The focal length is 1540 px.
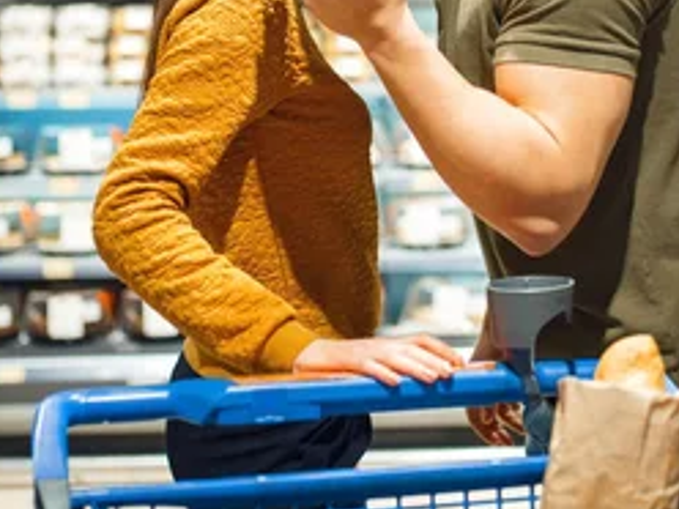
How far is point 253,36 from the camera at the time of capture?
59.5 inches

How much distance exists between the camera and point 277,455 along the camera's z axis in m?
1.66

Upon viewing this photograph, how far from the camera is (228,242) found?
5.32 feet

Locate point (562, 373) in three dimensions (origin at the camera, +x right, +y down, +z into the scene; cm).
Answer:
(20, 10, 136)

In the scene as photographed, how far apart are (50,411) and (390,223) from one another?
12.6 feet

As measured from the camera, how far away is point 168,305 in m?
1.47

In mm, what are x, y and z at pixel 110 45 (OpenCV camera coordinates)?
(-746, -684, 5032)

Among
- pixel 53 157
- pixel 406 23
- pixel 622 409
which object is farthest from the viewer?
pixel 53 157

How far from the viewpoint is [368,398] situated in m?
1.30

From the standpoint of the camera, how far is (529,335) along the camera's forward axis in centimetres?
125

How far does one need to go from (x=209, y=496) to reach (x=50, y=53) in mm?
3975

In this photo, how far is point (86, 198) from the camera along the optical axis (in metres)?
5.04

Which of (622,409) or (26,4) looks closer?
(622,409)

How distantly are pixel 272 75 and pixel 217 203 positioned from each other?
160 mm

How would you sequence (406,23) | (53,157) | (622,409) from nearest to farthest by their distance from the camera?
(622,409)
(406,23)
(53,157)

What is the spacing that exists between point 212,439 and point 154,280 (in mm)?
274

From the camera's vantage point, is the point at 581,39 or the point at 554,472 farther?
the point at 581,39

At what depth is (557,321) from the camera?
5.23 ft

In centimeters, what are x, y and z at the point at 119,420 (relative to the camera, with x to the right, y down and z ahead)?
(-19, 14, 136)

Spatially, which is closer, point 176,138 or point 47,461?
point 47,461

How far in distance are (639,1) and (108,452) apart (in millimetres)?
3971

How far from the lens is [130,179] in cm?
148

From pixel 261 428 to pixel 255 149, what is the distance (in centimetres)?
30
